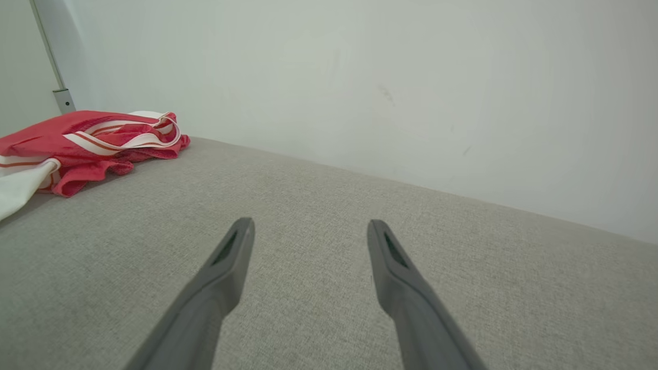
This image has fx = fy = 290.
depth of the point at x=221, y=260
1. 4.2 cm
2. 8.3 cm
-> 2
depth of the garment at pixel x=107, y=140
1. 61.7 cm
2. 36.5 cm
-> 2
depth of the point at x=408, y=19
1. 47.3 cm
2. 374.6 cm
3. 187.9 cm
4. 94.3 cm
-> 1
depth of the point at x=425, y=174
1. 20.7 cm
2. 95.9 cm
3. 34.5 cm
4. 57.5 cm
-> 4
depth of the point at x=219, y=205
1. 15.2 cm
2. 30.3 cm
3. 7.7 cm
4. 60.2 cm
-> 2
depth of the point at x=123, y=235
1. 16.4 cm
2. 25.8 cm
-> 2
